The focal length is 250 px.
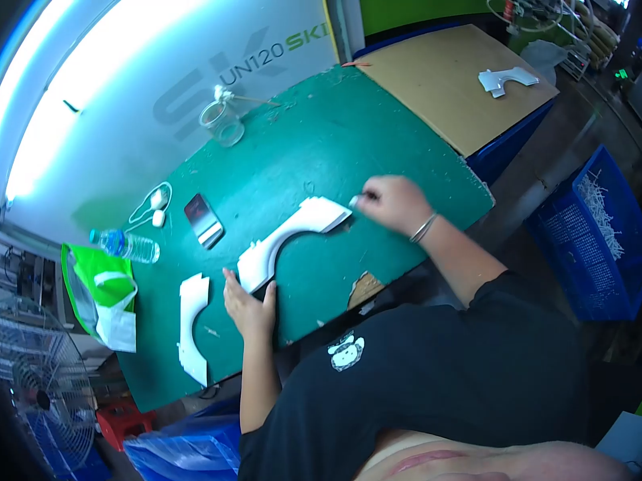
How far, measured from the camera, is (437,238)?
0.366 metres

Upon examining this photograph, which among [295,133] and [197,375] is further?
[295,133]

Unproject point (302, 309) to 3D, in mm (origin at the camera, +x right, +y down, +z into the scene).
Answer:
(-38, 135, 470)

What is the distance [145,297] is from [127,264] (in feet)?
0.491

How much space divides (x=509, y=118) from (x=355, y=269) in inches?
22.24

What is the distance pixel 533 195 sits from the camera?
1067mm

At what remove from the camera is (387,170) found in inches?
19.46

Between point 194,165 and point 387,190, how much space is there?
0.568 m

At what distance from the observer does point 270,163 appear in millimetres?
569

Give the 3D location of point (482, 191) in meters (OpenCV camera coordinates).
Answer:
(0.338, -0.102, 0.431)

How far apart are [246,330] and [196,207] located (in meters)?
0.340

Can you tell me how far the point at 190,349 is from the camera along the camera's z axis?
0.490 m

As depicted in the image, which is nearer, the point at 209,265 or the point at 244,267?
the point at 244,267

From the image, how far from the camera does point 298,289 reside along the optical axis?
1.580 feet

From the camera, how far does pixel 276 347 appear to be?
468mm

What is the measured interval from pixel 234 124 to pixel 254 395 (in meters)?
0.657

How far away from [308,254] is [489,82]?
66.9 cm

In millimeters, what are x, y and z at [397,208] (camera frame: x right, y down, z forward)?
(118, -50, 364)

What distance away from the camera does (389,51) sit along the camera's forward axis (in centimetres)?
57.4

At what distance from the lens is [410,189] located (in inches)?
14.56

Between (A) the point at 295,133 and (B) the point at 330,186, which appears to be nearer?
(B) the point at 330,186
